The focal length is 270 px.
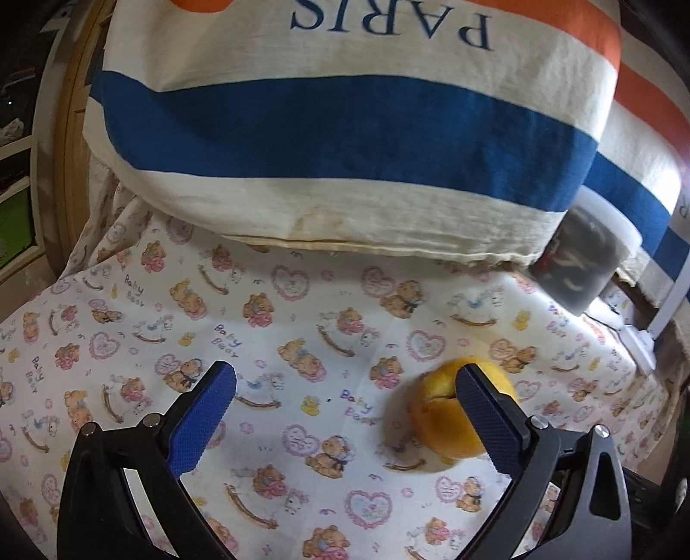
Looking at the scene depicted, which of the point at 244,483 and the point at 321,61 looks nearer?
the point at 321,61

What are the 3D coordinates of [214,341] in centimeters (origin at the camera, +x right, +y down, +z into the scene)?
(-11.7, 4.9, 21.6)

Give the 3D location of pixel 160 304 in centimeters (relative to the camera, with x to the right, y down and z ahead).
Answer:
(-19.3, 1.8, 23.1)

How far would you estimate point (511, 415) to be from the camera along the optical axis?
66mm

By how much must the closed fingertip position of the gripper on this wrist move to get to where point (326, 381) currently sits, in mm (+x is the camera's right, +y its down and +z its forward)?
(-15, 50, 96)

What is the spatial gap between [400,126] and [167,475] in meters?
0.17

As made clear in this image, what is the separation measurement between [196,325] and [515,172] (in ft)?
0.94

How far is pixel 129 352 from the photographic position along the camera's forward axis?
17.9 centimetres

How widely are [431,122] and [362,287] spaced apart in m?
0.14

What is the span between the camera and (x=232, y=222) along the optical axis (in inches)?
5.70

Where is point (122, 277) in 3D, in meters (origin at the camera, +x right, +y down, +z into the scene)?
(-0.254, -0.012, 0.225)

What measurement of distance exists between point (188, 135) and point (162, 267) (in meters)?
0.16

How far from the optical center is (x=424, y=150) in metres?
0.13

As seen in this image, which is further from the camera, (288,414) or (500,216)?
(288,414)

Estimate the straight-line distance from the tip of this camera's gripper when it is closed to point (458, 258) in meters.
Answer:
0.09

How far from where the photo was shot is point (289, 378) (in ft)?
0.71

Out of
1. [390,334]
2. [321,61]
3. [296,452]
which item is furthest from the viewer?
[390,334]

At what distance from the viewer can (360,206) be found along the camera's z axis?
0.470ft

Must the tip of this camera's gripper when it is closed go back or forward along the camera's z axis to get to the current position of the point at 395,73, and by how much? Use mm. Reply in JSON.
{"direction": "back", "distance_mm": 22}

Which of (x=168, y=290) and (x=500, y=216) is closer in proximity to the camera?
(x=500, y=216)

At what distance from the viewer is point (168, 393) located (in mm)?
160

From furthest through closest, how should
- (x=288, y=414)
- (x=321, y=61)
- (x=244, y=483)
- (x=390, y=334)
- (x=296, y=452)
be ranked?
(x=390, y=334) > (x=288, y=414) > (x=296, y=452) > (x=244, y=483) > (x=321, y=61)

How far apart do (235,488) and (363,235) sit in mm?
181

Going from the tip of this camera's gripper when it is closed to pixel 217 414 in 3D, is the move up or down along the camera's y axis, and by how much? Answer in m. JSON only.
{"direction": "down", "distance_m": 0.017}

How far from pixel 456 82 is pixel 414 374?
23.6 centimetres

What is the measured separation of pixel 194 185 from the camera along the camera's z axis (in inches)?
5.26

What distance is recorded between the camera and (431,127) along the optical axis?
0.395ft
